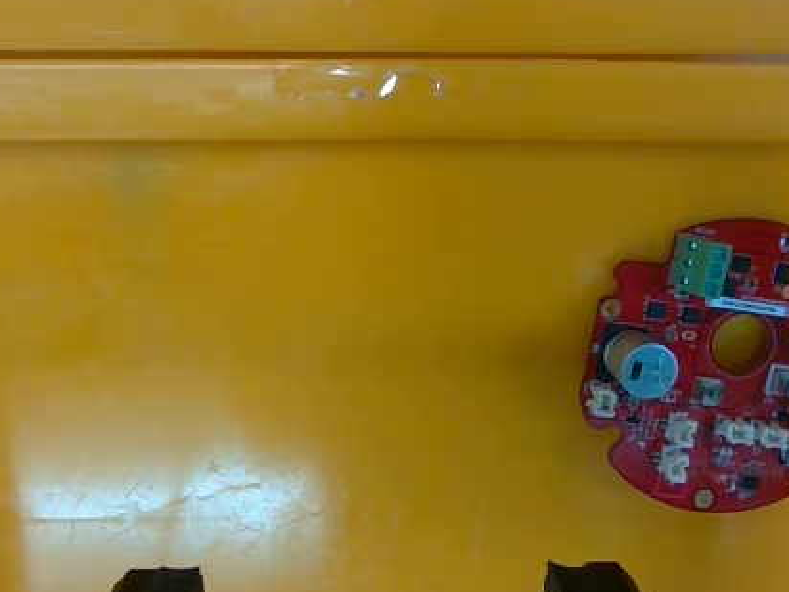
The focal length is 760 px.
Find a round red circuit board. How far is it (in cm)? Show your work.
Position in the image: (730, 364)
Endpoints: (719, 221), (719, 512)
Size in pixels = 512 - 221 = 291 px
True size ≈ 9.2 cm
Distance = focal length * true size / size in pixels = 760 * 9.2 / 291 = 24.0 cm
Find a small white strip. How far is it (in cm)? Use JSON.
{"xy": [743, 301], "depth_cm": 22.2}
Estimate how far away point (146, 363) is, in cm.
22.8
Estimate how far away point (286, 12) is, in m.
0.136
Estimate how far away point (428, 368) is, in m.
0.231
